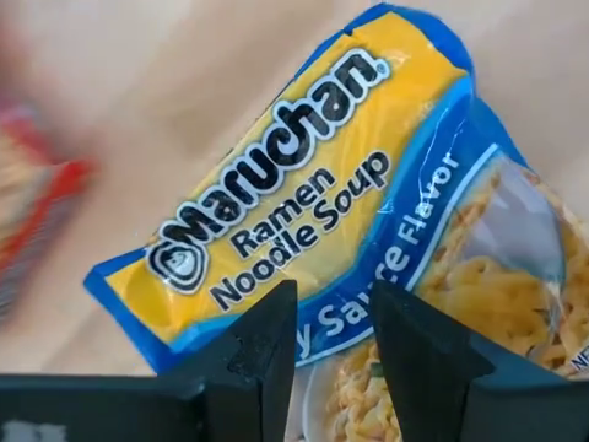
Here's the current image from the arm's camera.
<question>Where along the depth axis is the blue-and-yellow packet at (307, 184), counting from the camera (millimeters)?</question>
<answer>~115 millimeters.</answer>
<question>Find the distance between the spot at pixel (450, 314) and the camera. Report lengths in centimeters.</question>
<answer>~10.6 centimeters.</answer>
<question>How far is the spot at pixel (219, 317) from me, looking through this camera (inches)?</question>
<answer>~4.8 inches.</answer>
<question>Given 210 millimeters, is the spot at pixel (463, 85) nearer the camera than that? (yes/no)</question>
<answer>Yes.</answer>
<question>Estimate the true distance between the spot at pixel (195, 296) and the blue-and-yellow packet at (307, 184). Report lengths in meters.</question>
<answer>~0.049 meters.</answer>
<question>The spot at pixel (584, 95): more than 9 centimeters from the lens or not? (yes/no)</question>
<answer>Yes.</answer>
